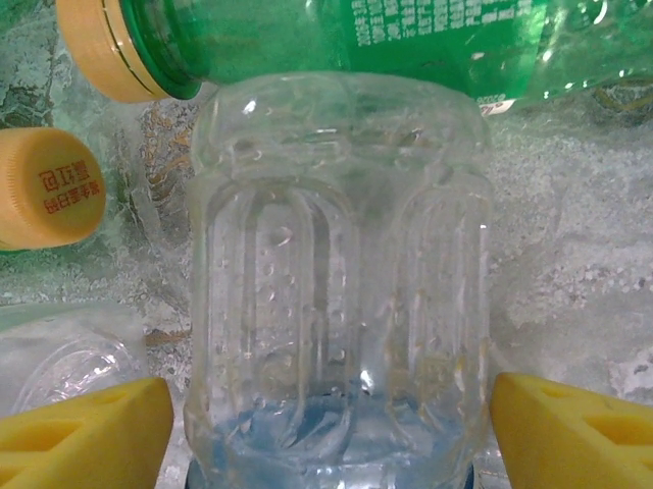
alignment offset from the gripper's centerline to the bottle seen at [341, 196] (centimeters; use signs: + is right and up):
[0.1, 5.4]
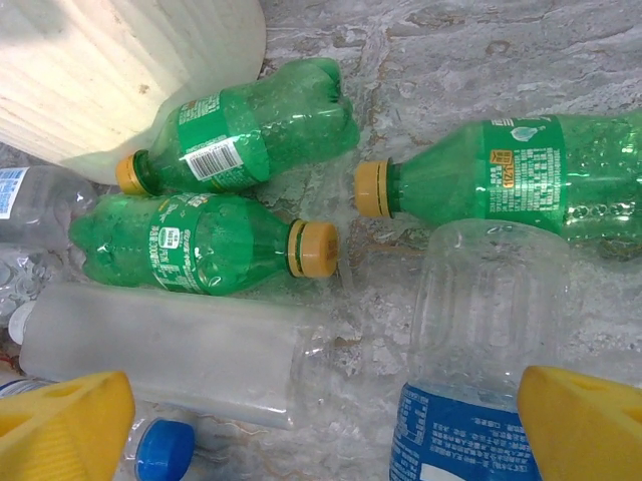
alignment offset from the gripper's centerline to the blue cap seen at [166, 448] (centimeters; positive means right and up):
[-8.3, -11.4]
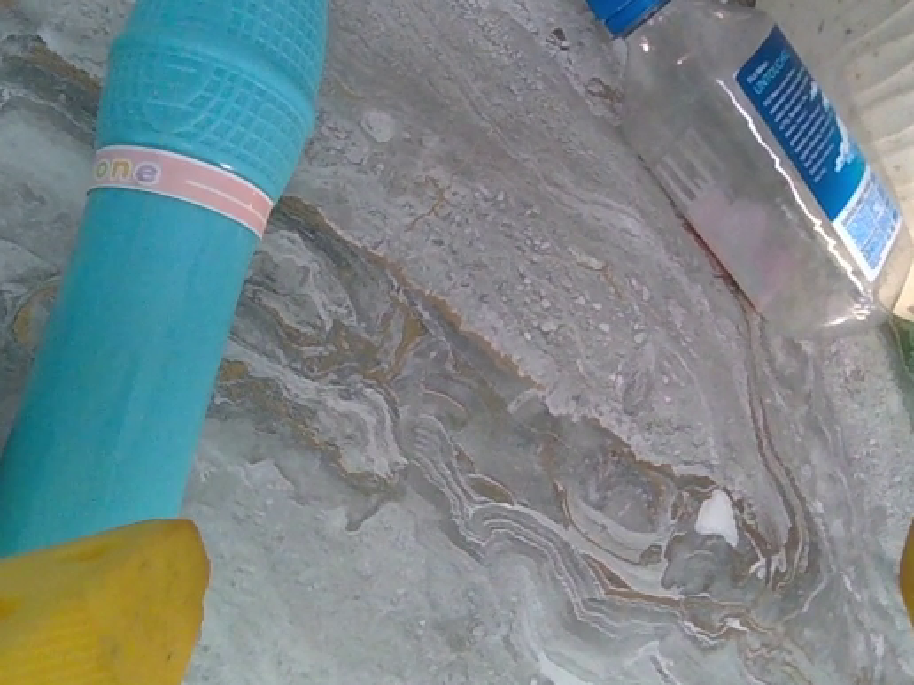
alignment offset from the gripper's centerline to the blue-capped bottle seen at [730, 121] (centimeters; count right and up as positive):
[5.8, 2.6]
